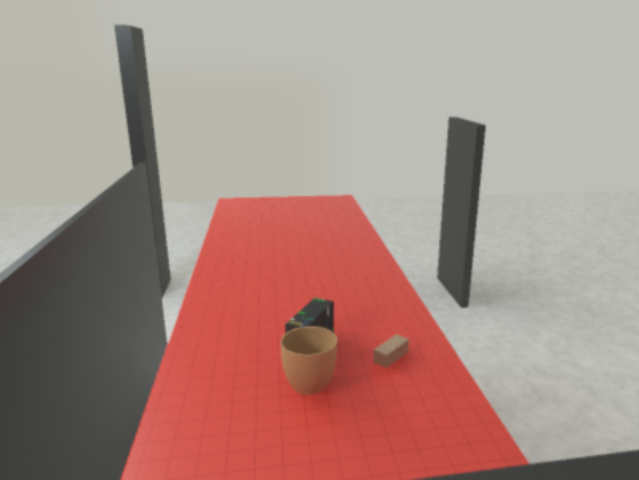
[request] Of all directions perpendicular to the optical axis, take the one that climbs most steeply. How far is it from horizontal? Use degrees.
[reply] 71
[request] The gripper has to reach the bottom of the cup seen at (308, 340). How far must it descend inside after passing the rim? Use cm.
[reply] 8
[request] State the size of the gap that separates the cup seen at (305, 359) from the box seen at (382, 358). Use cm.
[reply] 8
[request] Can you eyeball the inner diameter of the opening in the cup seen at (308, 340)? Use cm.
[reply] 9
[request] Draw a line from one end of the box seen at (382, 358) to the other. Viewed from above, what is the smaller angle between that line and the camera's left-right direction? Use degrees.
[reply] 47
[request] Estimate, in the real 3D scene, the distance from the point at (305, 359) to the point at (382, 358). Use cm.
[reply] 17
